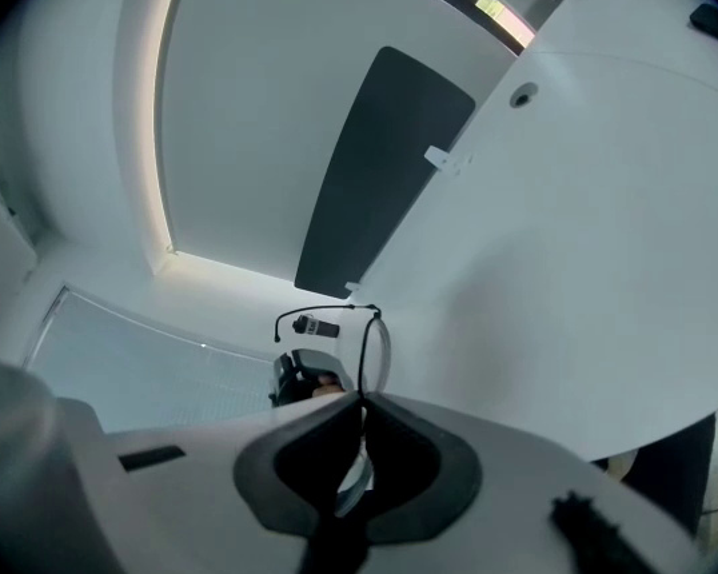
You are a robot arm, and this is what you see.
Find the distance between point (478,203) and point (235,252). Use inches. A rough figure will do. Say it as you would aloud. Thirty-nine inches
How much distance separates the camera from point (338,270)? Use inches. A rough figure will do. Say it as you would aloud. Twenty-nine inches
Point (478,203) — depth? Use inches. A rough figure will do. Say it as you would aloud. Twelve inches
